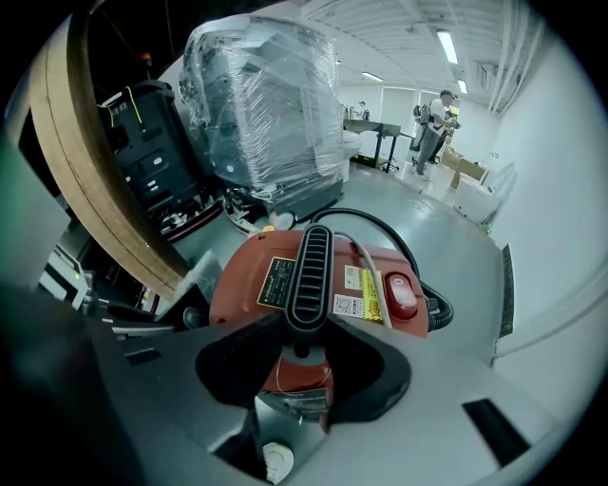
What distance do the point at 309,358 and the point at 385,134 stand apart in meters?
1.993

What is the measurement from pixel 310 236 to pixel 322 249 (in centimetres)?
1.8

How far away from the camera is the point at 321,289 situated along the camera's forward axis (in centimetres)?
10.8

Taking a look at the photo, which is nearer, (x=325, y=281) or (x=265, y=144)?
(x=325, y=281)

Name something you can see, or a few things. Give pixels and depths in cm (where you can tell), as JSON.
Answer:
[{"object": "work table", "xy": [376, 127], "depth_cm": 134.6}, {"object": "red canister vacuum cleaner", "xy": [237, 285], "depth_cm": 14.4}, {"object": "plain white wall", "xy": [556, 191]}, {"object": "curved wooden board", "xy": [86, 170]}, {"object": "black equipment rack", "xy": [143, 152]}, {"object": "smooth grey painted floor", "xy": [447, 237]}]

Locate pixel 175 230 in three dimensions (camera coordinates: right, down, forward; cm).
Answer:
(-87.9, -9.7, 77.9)

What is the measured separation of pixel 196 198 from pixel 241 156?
0.667 metres

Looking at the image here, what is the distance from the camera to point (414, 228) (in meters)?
0.811

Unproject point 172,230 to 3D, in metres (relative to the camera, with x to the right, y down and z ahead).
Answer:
(-0.903, -0.097, 0.774)

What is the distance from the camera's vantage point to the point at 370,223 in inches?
33.83

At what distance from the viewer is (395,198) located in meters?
1.062

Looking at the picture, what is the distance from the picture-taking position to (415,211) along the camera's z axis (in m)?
0.947

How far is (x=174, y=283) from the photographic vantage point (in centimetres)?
46.1

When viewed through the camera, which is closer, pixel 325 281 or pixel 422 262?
pixel 325 281

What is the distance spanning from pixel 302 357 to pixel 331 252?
0.091 m

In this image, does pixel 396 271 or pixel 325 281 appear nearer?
pixel 325 281

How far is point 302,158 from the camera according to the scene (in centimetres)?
60.3

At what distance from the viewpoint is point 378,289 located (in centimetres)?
13.5
